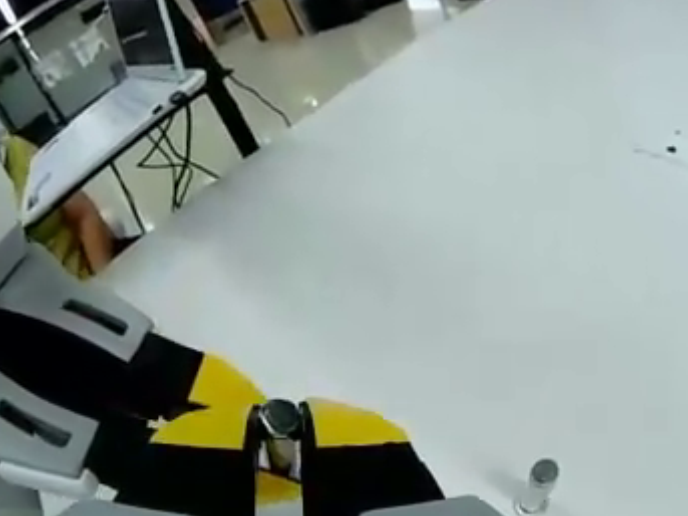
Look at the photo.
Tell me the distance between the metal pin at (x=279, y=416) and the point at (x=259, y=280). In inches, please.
10.6 in
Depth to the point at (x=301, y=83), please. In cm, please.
312.1 cm
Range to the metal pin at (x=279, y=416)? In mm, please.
109 mm
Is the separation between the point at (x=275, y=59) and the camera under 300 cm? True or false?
false
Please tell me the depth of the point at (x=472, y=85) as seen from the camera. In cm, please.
51.1 cm
